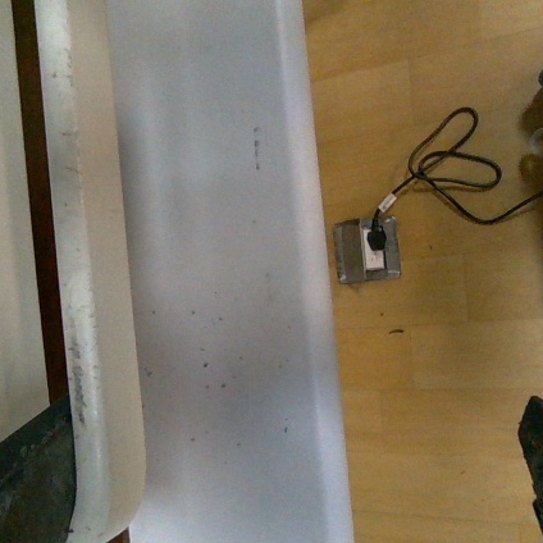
1. how far is the hand from the handle at (91, 322) at the finger tips
About 4.4cm.
